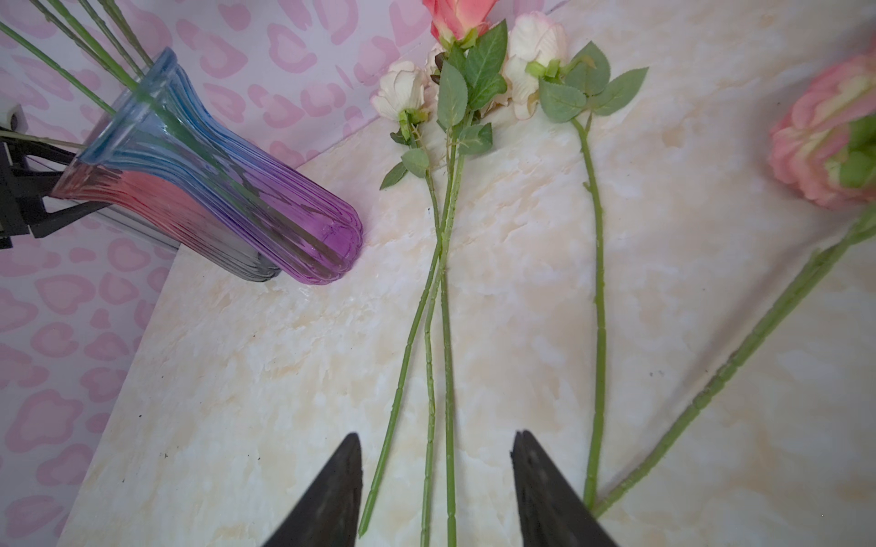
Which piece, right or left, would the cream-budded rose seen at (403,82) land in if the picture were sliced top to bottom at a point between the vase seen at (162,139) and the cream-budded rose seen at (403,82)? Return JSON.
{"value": "right"}

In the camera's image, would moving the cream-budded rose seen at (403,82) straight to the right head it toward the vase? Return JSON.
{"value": "no"}

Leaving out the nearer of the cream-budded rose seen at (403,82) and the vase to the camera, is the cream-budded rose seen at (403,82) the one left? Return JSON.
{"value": "yes"}

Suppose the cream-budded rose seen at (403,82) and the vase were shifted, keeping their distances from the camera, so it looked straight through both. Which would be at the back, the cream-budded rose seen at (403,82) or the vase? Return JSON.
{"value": "the cream-budded rose"}

